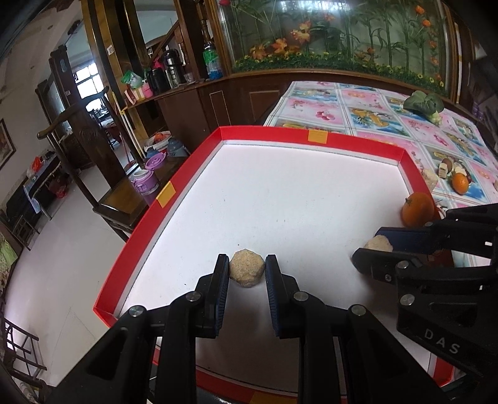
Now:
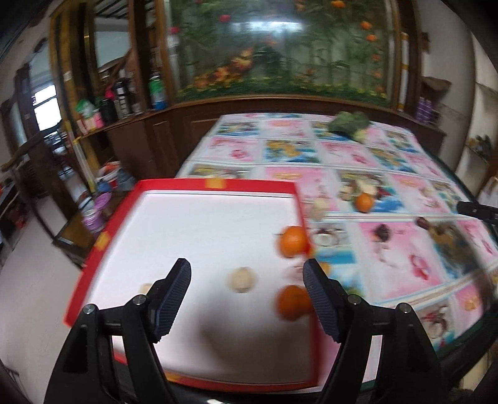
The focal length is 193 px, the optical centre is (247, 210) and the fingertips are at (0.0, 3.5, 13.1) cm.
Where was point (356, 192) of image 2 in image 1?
[450, 171]
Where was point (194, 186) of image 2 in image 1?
[288, 138]
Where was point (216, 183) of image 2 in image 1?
[317, 136]
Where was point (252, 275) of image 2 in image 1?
[390, 245]
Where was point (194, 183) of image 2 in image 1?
[289, 134]
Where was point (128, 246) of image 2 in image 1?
[199, 204]
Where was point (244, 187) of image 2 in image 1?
[350, 145]
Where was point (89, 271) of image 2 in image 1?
[143, 235]
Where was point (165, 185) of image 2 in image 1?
[249, 134]
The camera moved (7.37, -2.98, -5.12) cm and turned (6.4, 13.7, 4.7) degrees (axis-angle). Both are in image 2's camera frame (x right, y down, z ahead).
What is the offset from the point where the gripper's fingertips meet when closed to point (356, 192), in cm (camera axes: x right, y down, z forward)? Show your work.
In image 1: (450, 171)
Lens distortion: too large to triangulate
Depth by eye: about 28.4 cm
Right of the camera: about 18.2 cm
Down from the camera: about -3.0 cm
From the fingertips = (right, down, depth) - fingertips = (18.2, -3.0, 28.4) - (0.0, 3.5, 13.1) = (18.2, -6.5, 15.3) cm
Between the fingers? no
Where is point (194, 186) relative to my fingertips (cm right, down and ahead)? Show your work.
In image 1: (288, 138)
Lens distortion: too large to triangulate
Depth by eye: about 29.4 cm
Right of the camera: about -8.4 cm
Down from the camera: about -3.7 cm
From the fingertips = (right, down, depth) - fingertips = (-8.4, -3.7, 29.4) - (0.0, 3.5, 13.1) = (-8.4, -7.2, 16.3) cm
Between the fingers? no
